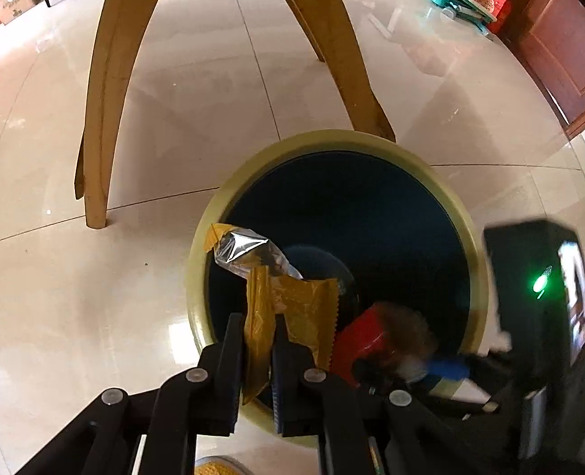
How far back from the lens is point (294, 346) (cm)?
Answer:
9.5 centimeters
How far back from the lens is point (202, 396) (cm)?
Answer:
6.6 centimeters
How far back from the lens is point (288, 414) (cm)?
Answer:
6.5 centimeters
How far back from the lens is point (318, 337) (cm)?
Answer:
13.6 centimeters
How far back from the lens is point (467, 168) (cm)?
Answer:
57.0 centimeters
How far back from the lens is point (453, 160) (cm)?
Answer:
56.6 centimeters
